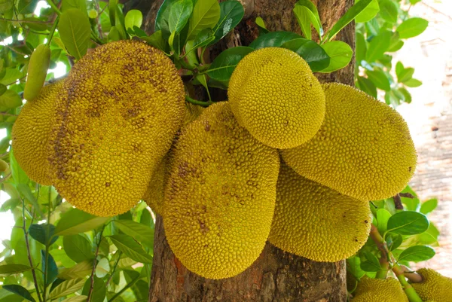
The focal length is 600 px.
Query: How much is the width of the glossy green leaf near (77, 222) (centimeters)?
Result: 5.9 cm
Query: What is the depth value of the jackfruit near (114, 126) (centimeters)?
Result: 114.4 cm
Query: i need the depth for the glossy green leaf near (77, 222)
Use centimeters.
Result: 143.0 cm
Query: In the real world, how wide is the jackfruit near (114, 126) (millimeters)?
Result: 233 mm
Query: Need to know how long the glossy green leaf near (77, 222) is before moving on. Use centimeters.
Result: 13.1 cm
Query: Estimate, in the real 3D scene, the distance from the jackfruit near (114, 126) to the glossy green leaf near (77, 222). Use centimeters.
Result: 38.6 cm
